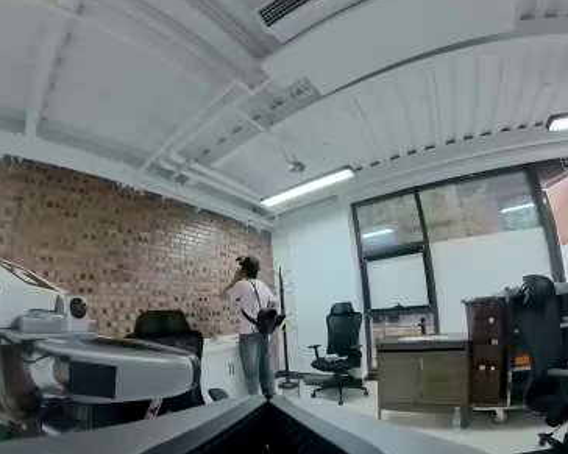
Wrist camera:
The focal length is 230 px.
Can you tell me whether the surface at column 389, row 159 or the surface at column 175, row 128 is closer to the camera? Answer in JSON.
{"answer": "surface at column 175, row 128"}
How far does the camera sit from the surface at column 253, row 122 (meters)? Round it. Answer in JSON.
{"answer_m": 2.0}
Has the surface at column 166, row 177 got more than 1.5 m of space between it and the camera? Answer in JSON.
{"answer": true}
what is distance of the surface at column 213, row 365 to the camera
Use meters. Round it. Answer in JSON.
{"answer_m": 1.9}
